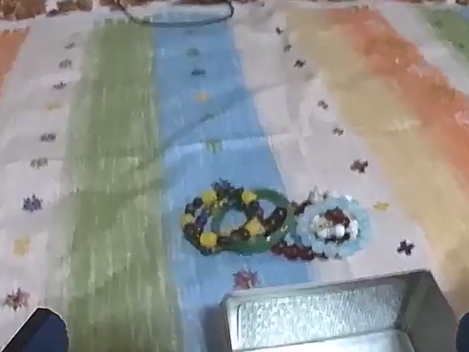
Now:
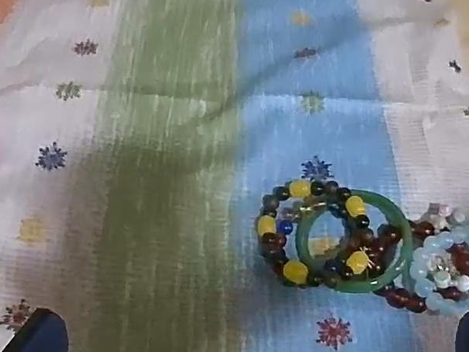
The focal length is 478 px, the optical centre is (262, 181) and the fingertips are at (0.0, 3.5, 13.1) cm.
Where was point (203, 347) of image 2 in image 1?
[150, 302]
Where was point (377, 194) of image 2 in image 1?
[267, 191]
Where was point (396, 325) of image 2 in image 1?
[293, 268]
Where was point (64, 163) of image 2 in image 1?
[42, 206]
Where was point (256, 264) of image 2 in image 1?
[182, 245]
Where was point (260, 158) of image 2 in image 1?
[180, 185]
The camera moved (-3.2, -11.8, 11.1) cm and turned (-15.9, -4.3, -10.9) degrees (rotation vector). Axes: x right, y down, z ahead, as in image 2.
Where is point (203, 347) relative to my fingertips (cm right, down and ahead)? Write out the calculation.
Match in image 1: (150, 302)
Lens distortion: small
With the camera's turn undone = (150, 302) rotated by (15.9, 4.3, 10.9) degrees = (182, 148)
Shift in y = 148 - 347 = -199 px
Pixels from centre = 148 - 181 = -33 px
Depth = (focal length × move down - pixels from centre × move ahead) / shift = (478 × (-11.8) - (-33) × 11.1) / (-199) = (-5640.4 - (-366.3)) / (-199) = -5274.1 / (-199) = 26.5 cm
Right of the camera ≈ -3.4 cm
Down from the camera ≈ 9.7 cm
From the fingertips = (right, down, depth) - fingertips = (-3.4, 9.7, 26.5) - (0.0, 3.5, 13.1) = (-3.4, 6.2, 13.4) cm
Between the fingers? no
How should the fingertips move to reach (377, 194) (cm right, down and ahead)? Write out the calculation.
Match in image 1: (267, 191)
Lens distortion: small
With the camera's turn undone = (267, 191) rotated by (15.9, 4.3, 10.9) degrees = (315, 60)
Shift in y = 60 - 194 = -134 px
Pixels from centre = 60 - 181 = -121 px
Depth = (focal length × move down - pixels from centre × move ahead) / shift = (478 × (-11.8) - (-121) × 11.1) / (-134) = (-5640.4 - (-1343.1)) / (-134) = -4297.3 / (-134) = 32.1 cm
Right of the camera ≈ 7.9 cm
Down from the camera ≈ 0.9 cm
From the fingertips = (right, down, depth) - fingertips = (7.9, 0.9, 32.1) - (0.0, 3.5, 13.1) = (7.9, -2.6, 19.0) cm
Between the fingers? no
